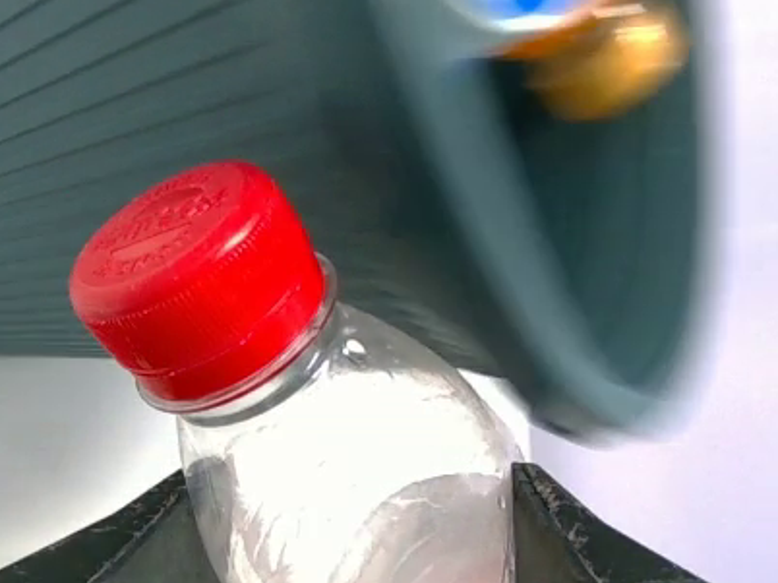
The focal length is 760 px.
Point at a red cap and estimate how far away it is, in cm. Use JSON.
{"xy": [198, 285], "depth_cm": 9.4}
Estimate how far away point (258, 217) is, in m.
0.099
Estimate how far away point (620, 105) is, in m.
0.247
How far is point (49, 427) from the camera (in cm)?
31.2
